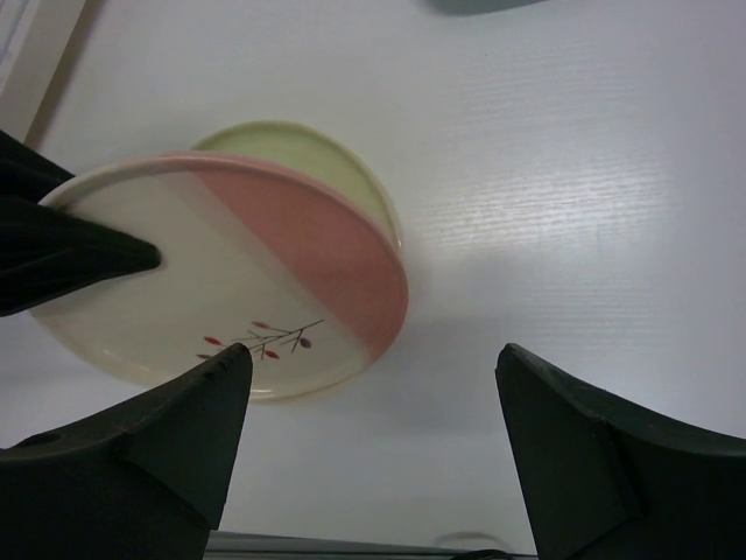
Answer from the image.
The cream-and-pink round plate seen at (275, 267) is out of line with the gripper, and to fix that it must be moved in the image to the right.
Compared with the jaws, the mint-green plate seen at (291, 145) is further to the left in the image.
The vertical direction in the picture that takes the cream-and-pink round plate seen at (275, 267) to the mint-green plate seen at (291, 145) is up.
